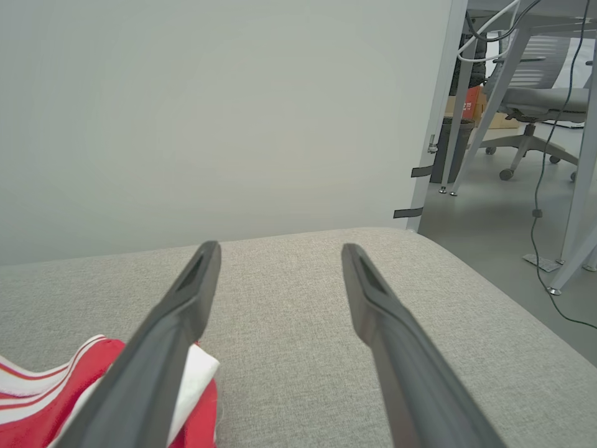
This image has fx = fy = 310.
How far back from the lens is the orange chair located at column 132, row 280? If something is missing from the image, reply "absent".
absent
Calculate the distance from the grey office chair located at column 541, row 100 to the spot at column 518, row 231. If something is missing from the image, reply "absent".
approximately 31.1 inches
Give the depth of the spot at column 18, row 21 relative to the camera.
approximately 15.4 inches
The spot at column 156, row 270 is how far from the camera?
approximately 13.8 inches
